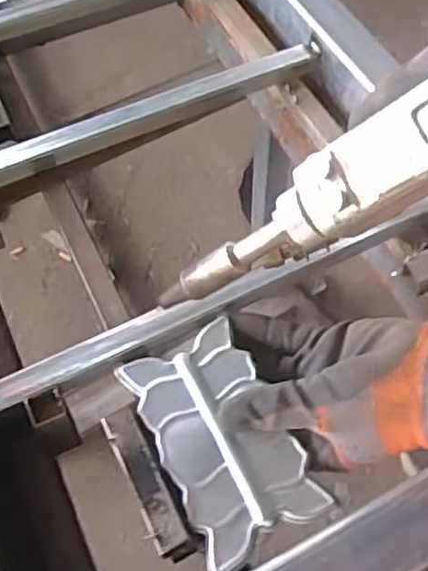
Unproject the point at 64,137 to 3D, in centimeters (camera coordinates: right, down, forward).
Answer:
(-12.0, -11.9, 52.4)

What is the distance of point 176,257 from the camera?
4.776 ft

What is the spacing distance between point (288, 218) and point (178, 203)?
1233mm

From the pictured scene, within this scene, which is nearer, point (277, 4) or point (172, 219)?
point (277, 4)

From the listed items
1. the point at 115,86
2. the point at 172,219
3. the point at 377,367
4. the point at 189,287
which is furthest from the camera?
the point at 115,86

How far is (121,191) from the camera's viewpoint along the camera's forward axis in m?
1.495

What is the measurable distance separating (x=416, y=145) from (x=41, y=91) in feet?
4.929

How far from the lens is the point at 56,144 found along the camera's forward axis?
1.708ft

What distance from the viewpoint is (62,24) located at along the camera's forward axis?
632 mm

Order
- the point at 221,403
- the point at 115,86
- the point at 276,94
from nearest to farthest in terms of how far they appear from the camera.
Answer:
the point at 221,403 < the point at 276,94 < the point at 115,86

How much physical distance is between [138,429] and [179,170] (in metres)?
1.153

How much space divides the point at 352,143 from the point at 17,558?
1.005ft

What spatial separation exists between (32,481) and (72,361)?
0.081 m

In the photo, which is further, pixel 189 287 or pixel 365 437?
pixel 365 437

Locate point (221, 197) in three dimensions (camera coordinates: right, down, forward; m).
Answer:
(0.017, -0.205, 1.515)

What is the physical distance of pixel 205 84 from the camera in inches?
21.49

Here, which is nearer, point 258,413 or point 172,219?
point 258,413

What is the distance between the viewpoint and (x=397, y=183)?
0.802 feet

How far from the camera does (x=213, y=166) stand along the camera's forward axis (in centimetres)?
150.8

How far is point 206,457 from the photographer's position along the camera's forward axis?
40.2cm

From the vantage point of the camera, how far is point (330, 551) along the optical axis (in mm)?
357

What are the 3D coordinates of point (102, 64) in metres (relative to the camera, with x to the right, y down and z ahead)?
(-0.278, -0.549, 1.600)

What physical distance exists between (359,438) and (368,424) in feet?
0.045
